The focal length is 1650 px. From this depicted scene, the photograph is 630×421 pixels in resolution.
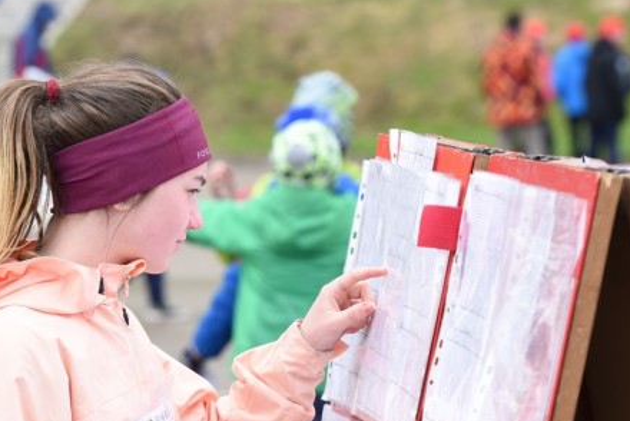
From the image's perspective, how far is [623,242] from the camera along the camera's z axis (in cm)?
239

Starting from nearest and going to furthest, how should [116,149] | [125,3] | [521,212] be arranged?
1. [521,212]
2. [116,149]
3. [125,3]

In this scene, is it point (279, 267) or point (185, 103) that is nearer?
point (185, 103)

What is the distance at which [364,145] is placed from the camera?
20.8 meters

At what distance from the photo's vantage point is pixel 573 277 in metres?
2.29

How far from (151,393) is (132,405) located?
75 mm

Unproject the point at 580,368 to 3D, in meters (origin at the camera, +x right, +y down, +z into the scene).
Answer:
(0.37, 0.22, 2.30)

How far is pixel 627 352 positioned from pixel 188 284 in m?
10.4

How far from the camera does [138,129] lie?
2.86m

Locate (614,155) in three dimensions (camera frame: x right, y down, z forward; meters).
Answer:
(3.24, -0.59, 18.00)

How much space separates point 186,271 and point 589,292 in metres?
11.2

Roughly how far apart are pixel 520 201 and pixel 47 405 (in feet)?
2.66

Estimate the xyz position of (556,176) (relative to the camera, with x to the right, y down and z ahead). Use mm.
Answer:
(339, -47, 2336)

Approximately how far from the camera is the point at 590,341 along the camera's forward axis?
8.41 ft

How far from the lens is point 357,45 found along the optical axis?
23.1 m

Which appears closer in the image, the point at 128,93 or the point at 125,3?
the point at 128,93

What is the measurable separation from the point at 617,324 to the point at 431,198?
1.28 feet

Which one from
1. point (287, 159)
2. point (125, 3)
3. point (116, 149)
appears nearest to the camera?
point (116, 149)

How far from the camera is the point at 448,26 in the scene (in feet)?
75.0

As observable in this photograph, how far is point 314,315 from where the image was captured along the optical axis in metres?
2.92

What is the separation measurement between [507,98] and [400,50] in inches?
234

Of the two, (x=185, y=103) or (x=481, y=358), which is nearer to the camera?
(x=481, y=358)

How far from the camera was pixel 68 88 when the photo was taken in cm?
291
